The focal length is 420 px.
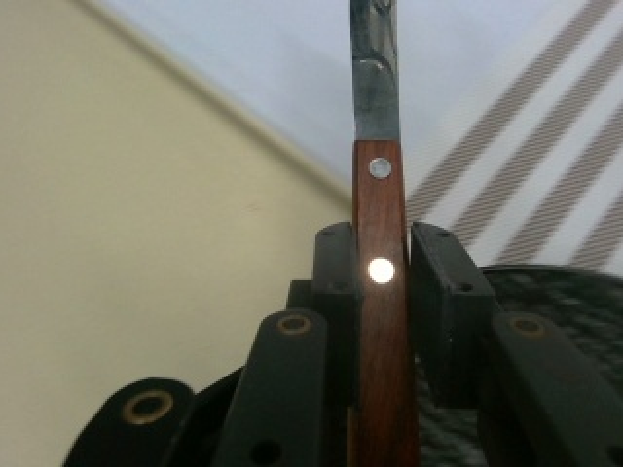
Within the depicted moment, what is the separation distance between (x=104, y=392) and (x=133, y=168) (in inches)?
4.01

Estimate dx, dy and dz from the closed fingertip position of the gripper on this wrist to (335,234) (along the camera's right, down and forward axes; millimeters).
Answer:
(-11, -8, -11)

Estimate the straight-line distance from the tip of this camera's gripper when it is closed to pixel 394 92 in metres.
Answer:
0.05

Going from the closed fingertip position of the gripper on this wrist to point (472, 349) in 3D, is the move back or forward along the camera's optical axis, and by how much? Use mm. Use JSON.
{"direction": "back", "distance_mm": 38}

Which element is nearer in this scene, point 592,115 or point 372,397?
point 372,397

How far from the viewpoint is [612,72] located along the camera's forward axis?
19.1cm

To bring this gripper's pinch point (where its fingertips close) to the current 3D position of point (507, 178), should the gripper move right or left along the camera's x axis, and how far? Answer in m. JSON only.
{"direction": "right", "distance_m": 0.069}

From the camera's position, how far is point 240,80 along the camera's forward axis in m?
0.23

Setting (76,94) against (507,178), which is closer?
(507,178)

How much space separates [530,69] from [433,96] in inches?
1.97

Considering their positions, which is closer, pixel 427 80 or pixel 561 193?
pixel 561 193

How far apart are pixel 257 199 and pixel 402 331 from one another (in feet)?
0.39

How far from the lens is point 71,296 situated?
0.622 feet

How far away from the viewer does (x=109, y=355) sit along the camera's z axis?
0.18m

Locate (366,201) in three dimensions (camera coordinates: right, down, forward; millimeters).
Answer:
(13, -8, 99)

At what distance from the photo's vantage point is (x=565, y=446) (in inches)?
1.77

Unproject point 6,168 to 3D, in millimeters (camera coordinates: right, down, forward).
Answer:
(-154, -33, 224)

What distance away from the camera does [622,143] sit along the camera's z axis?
0.18 m

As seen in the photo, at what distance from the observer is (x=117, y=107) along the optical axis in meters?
0.23

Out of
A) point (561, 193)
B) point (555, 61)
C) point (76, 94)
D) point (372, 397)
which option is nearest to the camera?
point (372, 397)

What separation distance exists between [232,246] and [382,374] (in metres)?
0.11

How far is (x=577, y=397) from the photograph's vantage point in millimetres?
52

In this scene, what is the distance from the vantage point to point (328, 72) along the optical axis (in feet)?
0.71

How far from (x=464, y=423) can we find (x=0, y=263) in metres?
0.21

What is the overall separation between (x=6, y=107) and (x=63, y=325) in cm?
13.5

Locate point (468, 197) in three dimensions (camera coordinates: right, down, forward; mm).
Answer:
(69, -16, 180)

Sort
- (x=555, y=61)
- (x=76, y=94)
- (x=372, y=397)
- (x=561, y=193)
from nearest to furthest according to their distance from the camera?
1. (x=372, y=397)
2. (x=561, y=193)
3. (x=555, y=61)
4. (x=76, y=94)
